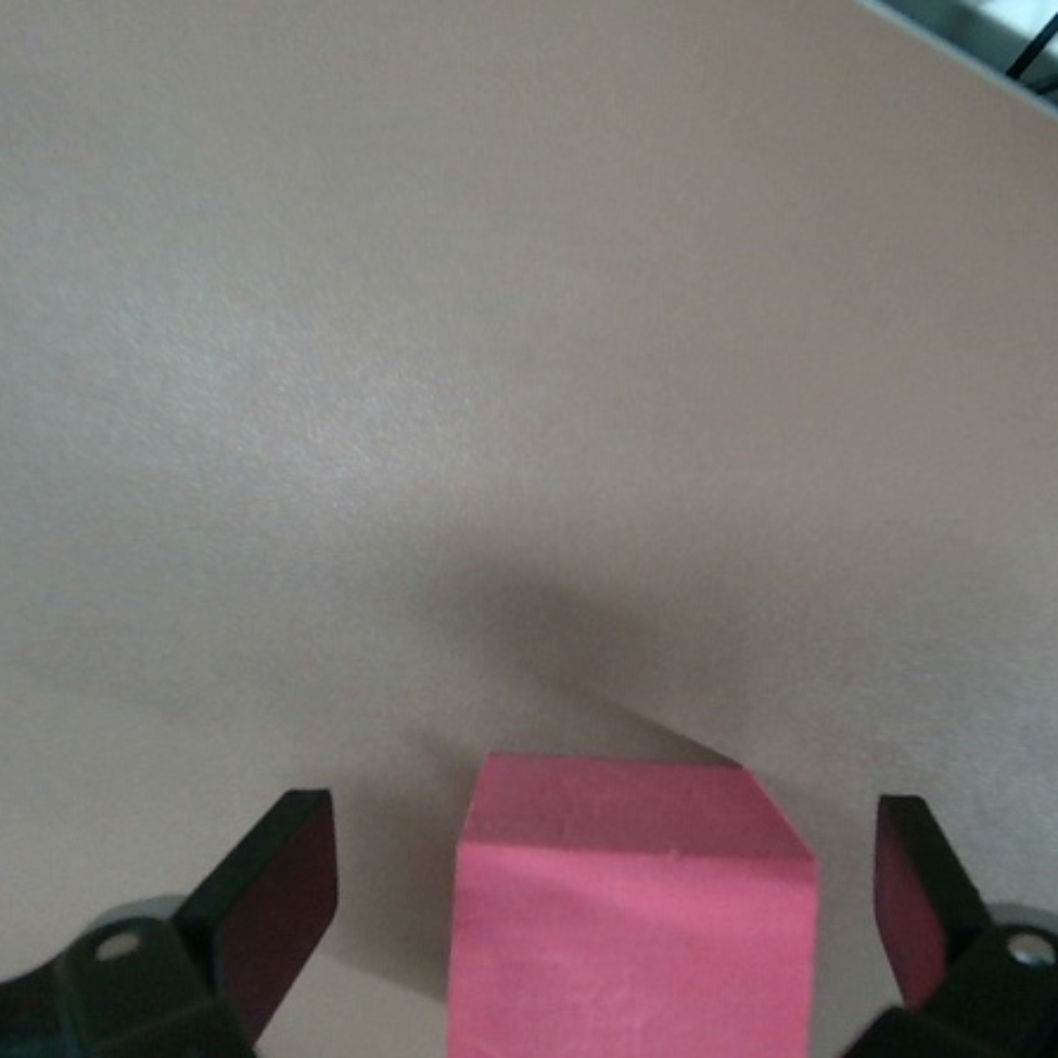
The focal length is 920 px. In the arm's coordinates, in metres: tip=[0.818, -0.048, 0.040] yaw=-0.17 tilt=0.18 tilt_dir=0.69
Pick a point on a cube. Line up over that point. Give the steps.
Cube: at (632, 912)
Spot straight below the gripper: (604, 846)
Offset right in the picture ≈ 0.004 m
Offset up in the picture ≈ -0.005 m
Picture right, in the arm's axes = (cos(yaw), sin(yaw)) = (cos(-0.17), sin(-0.17)) = (0.986, -0.169)
Picture up, in the arm's axes = (-sin(yaw), cos(yaw)) = (0.169, 0.986)
Move = offset right × picture right + offset up × picture up = 0.004 × (0.986, -0.169) + (-0.005) × (0.169, 0.986) = (0.003, -0.006) m
New position = tip + move = (0.818, -0.048) + (0.003, -0.006) = (0.821, -0.054) m
Length of the move = √(0.003² + (-0.006)²) = 0.007 m
Lined up already (within 0.02 m)? 0.007 < 0.02, so yes
